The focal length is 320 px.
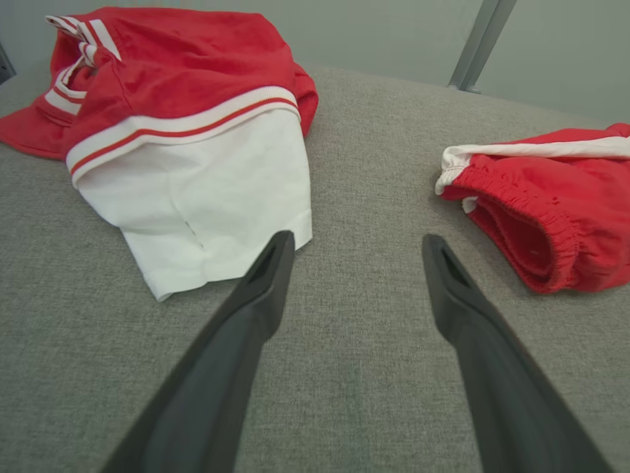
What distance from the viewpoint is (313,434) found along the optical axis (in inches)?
5.75

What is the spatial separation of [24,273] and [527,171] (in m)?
0.306

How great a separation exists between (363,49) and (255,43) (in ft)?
1.482

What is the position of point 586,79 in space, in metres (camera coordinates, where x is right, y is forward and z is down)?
(0.615, 0.641, -0.357)

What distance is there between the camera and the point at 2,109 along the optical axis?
0.266 meters

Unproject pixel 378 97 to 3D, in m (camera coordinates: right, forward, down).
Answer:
(0.065, 0.322, -0.143)

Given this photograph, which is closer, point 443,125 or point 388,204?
point 388,204

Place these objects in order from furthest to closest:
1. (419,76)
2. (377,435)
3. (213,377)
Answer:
(419,76)
(377,435)
(213,377)

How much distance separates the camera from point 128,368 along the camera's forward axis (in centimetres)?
15.4

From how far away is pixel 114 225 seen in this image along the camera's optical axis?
0.195 metres

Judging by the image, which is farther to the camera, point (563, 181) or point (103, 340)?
point (563, 181)

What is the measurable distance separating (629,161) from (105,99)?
423 millimetres

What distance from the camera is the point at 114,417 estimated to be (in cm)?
14.4

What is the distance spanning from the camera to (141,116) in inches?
7.31

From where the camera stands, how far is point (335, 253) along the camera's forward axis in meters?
0.196

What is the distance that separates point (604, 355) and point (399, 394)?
13.5 cm

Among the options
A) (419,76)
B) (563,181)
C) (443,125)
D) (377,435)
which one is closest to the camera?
(377,435)

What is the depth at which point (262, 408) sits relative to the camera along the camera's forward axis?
5.90 inches

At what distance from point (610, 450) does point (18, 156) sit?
402 mm

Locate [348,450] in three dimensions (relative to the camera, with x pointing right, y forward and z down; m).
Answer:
(0.015, 0.144, 0.096)

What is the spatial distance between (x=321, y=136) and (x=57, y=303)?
0.199 metres

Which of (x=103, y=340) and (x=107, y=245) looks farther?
(x=107, y=245)

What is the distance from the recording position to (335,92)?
0.316 metres
